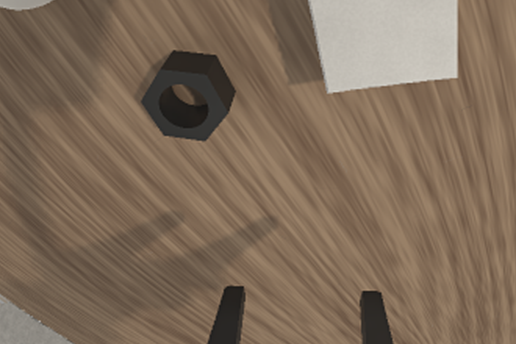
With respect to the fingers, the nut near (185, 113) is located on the left.
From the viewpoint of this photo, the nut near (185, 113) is 132 millimetres away.
